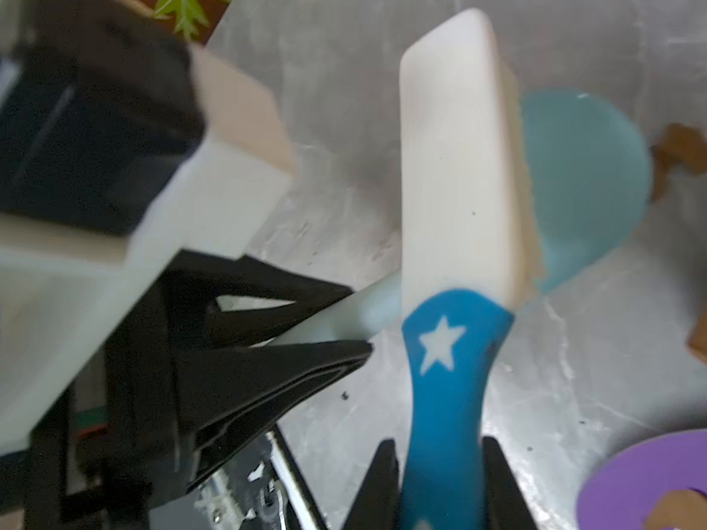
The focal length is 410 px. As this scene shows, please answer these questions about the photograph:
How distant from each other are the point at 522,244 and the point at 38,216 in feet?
0.297

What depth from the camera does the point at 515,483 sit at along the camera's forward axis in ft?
0.255

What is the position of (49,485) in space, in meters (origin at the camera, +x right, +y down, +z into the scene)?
(-0.064, 0.044, 0.108)

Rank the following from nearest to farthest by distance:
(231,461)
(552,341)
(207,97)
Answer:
(207,97) → (552,341) → (231,461)

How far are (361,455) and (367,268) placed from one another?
12.0cm

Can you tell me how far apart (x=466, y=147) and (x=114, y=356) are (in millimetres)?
106

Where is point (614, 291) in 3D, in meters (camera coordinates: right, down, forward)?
(0.140, 0.014, 0.198)

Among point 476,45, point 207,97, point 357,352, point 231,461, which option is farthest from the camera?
point 231,461

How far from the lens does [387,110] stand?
31.6 centimetres

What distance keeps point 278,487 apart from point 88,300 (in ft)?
0.926

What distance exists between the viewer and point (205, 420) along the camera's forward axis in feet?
0.402

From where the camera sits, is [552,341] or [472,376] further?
[552,341]

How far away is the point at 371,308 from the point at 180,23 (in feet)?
1.660

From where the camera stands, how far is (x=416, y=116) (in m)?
0.116

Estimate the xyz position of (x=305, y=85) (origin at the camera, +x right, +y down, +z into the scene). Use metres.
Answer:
(-0.041, -0.157, 0.383)

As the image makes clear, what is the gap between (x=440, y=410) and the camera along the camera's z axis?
0.266 feet

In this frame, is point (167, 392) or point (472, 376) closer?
point (472, 376)

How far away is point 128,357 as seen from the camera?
4.92 inches

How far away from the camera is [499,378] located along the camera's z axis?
235 millimetres

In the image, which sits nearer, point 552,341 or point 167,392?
point 167,392

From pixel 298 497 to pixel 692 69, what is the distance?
0.364 meters

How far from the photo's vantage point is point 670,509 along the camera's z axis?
0.562 ft

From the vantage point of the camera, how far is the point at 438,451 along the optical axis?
78mm
